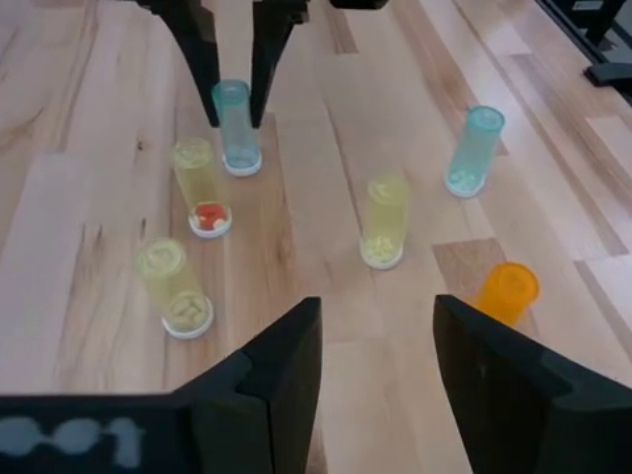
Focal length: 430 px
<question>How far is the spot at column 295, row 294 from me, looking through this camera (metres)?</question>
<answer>It's roughly 0.251 metres from the lens.</answer>
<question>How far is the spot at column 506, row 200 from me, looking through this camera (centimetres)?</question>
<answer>It's 29.7 centimetres away.</answer>
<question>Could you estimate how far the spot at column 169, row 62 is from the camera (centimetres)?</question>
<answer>Depth: 38.9 centimetres.</answer>
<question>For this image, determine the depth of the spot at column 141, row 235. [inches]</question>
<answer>Roughly 10.8 inches.</answer>
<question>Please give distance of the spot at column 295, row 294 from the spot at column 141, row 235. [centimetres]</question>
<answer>My estimate is 10.6 centimetres.</answer>
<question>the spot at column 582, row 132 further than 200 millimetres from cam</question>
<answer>yes</answer>
